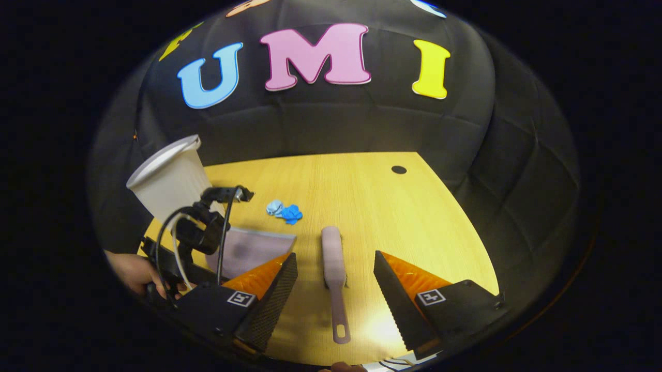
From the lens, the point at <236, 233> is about 313 mm away.
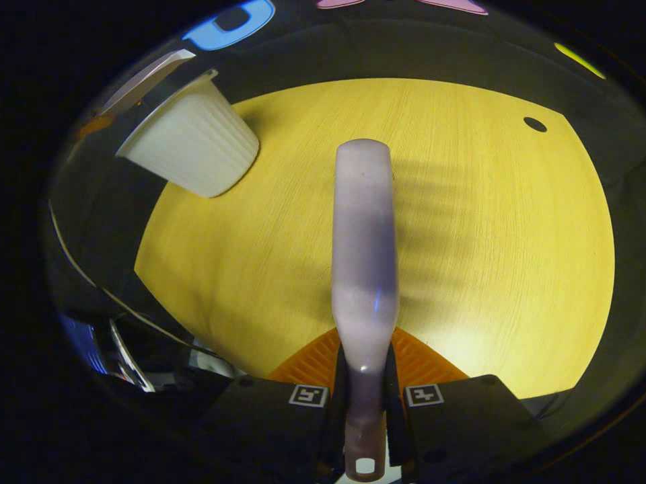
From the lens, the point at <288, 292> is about 223 mm away.
